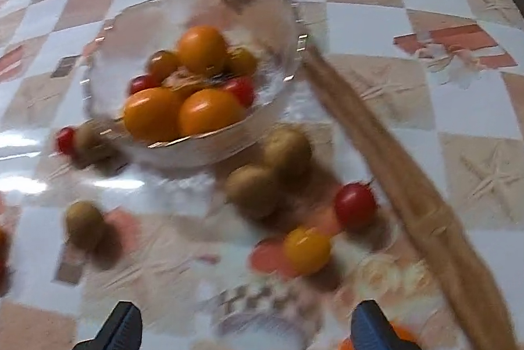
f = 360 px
If I push the red tomato at (x=356, y=205) from its right side, will it move toward the centre or away from the centre of the photo? -> Toward the centre
Seen from the camera, does reaching the small orange-yellow round fruit at (x=210, y=110) from its right put the hand between the red tomato at (x=356, y=205) and the small orange-yellow round fruit at (x=210, y=110)? -> Yes
